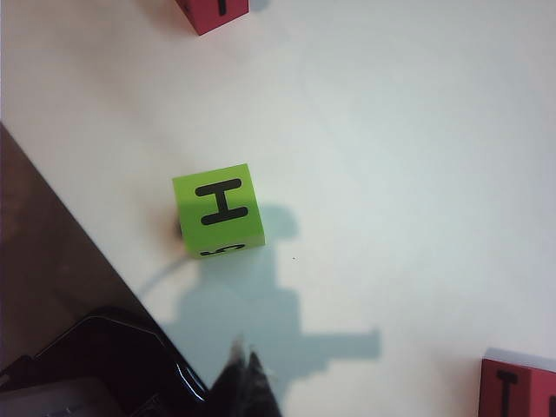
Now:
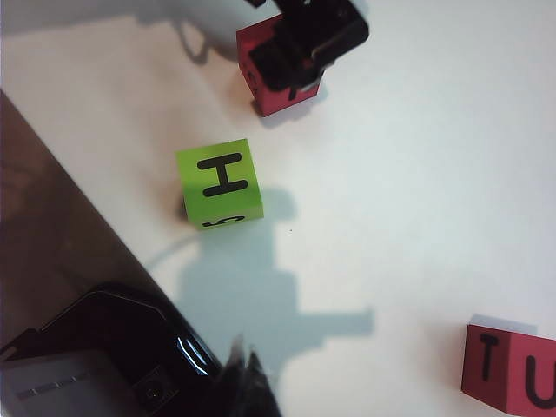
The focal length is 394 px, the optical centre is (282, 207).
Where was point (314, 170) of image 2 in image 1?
[317, 195]
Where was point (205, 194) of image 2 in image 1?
[203, 222]
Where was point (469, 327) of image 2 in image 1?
[484, 361]
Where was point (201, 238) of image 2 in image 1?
[199, 267]
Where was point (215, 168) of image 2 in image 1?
[213, 195]
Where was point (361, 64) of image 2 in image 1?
[364, 86]
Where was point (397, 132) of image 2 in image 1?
[402, 155]
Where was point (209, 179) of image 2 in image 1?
[208, 206]
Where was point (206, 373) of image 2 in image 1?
[204, 400]
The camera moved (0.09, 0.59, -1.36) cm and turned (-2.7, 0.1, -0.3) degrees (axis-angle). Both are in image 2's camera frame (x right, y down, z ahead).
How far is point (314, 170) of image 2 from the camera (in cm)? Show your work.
Same point in image 1: (317, 195)
Lens distortion: small
Without the rotation = (317, 195) rotated by (2.7, -0.1, 0.3) degrees = (317, 177)
Shift in y = 177 - 170 = 7 px, too small to triangulate
Estimated depth ≈ 32.6 cm
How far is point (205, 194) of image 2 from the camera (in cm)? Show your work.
Same point in image 1: (203, 222)
Lens distortion: small
Without the rotation = (203, 222) rotated by (2.7, -0.1, 0.3) degrees = (202, 203)
Shift in y = 203 - 194 = 9 px, too small to triangulate
Estimated depth ≈ 26.8 cm
